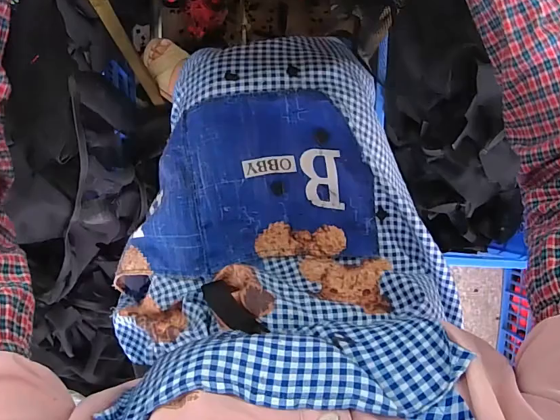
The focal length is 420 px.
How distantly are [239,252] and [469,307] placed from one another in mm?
916

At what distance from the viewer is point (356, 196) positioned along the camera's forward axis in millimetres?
433

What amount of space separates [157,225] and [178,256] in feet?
0.130

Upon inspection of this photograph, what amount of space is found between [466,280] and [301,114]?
0.895 meters

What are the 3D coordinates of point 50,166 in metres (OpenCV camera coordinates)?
(-0.427, -0.078, 0.689)

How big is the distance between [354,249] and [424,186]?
41.9cm

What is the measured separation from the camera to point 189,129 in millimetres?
409

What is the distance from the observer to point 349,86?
0.438 meters

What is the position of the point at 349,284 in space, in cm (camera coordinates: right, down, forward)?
(7.0, 7.5, 41.1)

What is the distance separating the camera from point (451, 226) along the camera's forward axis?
0.834 m

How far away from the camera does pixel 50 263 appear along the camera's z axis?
79.3 centimetres

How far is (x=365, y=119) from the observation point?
17.40 inches

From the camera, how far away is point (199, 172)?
41.0 cm

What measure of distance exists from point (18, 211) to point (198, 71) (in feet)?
1.614

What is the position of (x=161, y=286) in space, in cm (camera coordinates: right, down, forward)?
(-12.8, 8.4, 43.4)

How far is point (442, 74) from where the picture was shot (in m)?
0.700

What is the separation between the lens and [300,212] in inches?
17.47
